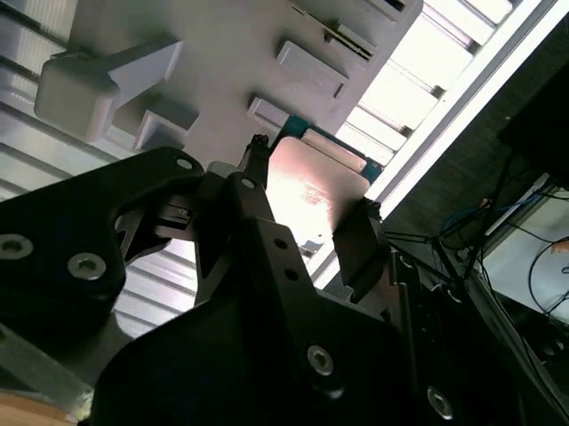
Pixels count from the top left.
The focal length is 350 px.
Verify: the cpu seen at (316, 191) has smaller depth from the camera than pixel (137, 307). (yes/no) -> Yes.
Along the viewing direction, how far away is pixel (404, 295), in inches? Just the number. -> 3.7
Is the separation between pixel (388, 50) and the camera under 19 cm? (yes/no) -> No.
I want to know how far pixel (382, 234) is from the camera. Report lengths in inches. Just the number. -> 5.2
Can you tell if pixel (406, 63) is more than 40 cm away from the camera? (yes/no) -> No.
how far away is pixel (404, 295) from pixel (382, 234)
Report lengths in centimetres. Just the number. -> 4.1
